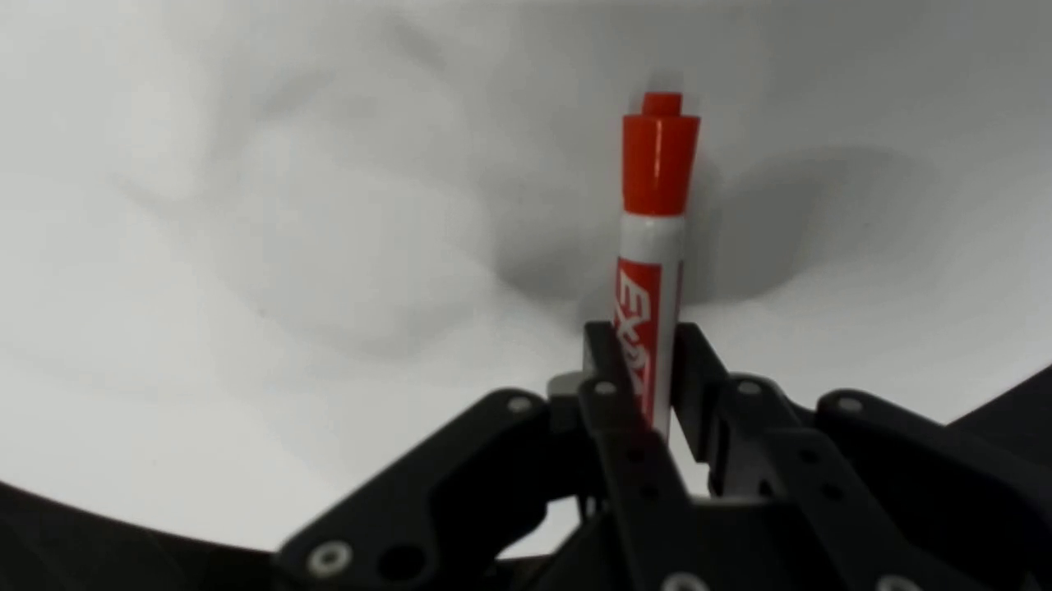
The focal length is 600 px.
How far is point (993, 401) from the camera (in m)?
0.193
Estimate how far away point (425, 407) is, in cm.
20.2
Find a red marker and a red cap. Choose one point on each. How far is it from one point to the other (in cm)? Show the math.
Red marker: pixel (652, 239), depth ≈ 15.1 cm
Red cap: pixel (660, 165), depth ≈ 14.5 cm
Difference in the image plane ≈ 1.7 cm
Depth difference = 15.1 - 14.5 = 0.6 cm
Straight-line distance = √(difference in the image plane² + depth difference²) = √(1.7² + 0.6²) = 1.8 cm
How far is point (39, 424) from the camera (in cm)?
21.3
